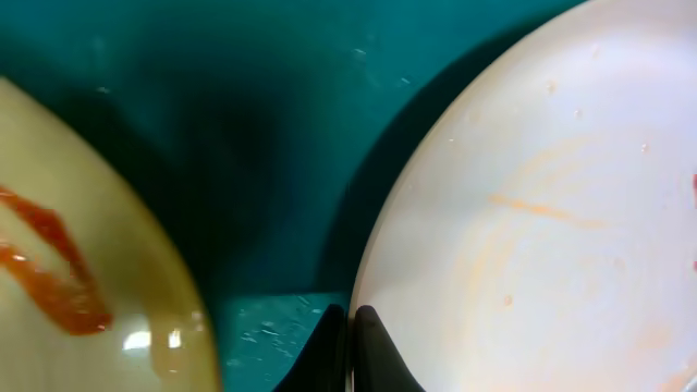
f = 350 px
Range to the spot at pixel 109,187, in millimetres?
Approximately 86 mm
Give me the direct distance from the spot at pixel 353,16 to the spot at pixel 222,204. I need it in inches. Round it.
Approximately 2 in
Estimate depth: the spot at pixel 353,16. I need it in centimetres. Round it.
Approximately 9 cm
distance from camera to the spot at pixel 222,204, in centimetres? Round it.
Approximately 9 cm
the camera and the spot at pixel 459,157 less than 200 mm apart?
Yes
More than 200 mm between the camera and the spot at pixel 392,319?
No
